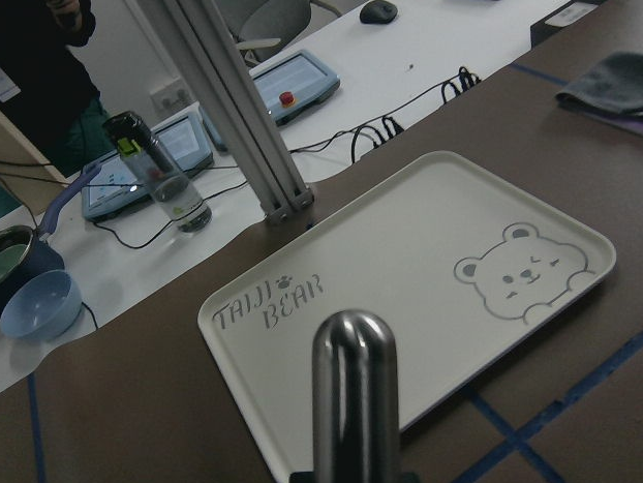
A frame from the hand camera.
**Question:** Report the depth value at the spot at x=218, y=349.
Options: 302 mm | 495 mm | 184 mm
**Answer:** 495 mm

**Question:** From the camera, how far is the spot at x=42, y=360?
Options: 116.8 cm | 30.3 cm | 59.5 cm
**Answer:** 59.5 cm

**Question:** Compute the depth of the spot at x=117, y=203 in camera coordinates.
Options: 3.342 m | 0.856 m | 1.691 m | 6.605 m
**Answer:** 0.856 m

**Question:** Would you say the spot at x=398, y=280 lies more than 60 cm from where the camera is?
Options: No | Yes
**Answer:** No

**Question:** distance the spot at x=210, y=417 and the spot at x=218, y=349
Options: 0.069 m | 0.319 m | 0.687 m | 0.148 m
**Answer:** 0.069 m

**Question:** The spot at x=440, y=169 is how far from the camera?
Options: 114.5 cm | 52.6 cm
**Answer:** 52.6 cm

